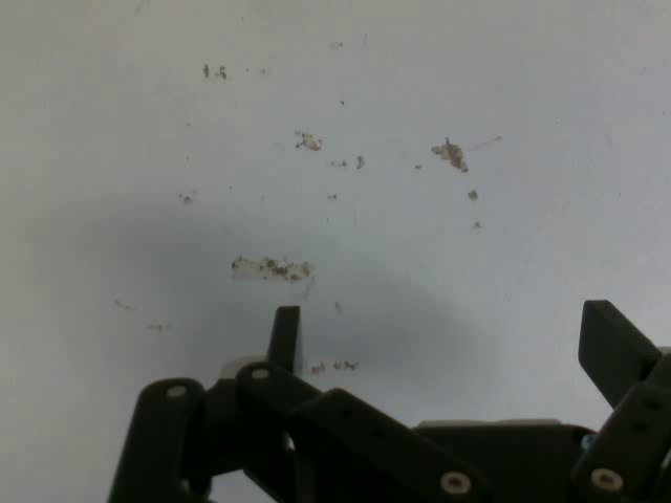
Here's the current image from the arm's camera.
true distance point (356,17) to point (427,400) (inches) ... 6.5
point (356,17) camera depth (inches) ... 10.4
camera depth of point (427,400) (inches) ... 10.8
